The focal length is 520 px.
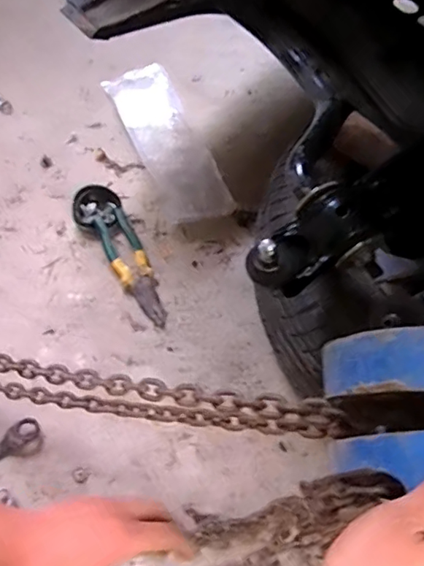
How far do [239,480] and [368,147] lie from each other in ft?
1.430

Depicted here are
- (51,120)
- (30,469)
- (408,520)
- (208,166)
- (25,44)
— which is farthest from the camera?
(25,44)

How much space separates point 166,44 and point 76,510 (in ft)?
3.290

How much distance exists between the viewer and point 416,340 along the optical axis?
13.55 inches

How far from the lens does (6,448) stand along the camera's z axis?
1.989 ft

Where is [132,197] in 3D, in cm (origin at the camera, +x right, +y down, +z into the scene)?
(-13.8, -14.4, 85.9)

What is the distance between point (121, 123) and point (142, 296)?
37.8 centimetres

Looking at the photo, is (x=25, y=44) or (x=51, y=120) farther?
(x=25, y=44)

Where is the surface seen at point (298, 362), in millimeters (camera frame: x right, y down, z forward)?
(97, 93, 622)

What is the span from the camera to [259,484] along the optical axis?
629mm

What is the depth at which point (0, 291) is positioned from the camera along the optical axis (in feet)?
2.409

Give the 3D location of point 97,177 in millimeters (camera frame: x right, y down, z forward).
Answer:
(-202, -182, 874)

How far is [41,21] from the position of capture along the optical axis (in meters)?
1.143

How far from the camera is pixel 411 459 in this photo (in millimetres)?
326

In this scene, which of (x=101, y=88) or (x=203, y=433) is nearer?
(x=203, y=433)

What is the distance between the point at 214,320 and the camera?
2.438 feet

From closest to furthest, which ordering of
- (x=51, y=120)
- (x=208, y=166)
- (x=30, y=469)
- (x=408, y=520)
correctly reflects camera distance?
(x=408, y=520) → (x=30, y=469) → (x=208, y=166) → (x=51, y=120)

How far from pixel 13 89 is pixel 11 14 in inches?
6.76

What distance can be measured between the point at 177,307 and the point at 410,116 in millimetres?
373

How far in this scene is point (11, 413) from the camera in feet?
2.070

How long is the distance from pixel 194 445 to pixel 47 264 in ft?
1.141

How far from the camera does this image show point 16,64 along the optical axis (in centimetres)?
113.9

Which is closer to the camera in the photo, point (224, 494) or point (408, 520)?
point (408, 520)
